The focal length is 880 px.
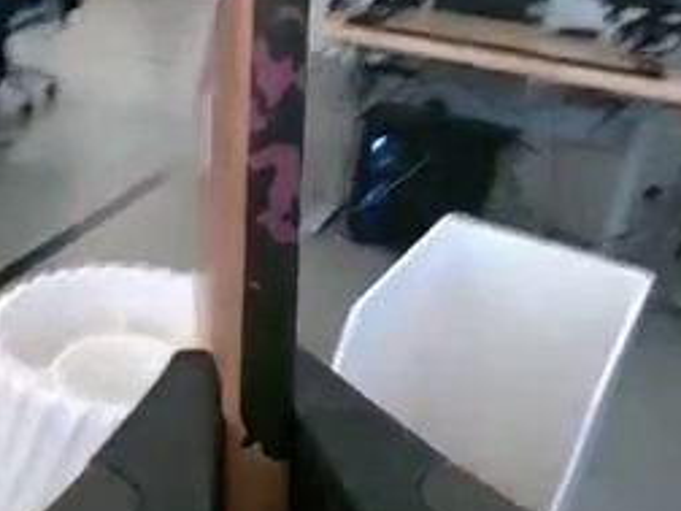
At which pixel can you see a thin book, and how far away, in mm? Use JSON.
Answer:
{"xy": [258, 212], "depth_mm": 83}

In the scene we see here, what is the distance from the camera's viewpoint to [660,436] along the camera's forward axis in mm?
2564

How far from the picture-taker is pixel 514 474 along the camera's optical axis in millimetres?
371

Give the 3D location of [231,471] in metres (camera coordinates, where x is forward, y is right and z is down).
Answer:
(0.081, -0.010, 0.020)

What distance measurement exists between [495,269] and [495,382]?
0.183 ft

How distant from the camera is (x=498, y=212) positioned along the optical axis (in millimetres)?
3641

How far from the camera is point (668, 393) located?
278.5 cm

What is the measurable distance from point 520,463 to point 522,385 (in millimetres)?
38

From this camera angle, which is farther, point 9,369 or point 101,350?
point 101,350

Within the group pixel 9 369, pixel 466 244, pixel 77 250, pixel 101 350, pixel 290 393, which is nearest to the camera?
pixel 290 393

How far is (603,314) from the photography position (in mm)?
416

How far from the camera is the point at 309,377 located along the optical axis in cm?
9.3

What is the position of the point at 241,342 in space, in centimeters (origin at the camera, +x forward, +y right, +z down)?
(8.3, -1.0, 0.8)

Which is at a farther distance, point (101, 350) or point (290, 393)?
point (101, 350)

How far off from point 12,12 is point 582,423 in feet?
12.23

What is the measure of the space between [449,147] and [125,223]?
1208 mm

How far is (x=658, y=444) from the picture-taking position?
2.53m

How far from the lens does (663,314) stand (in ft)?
10.70
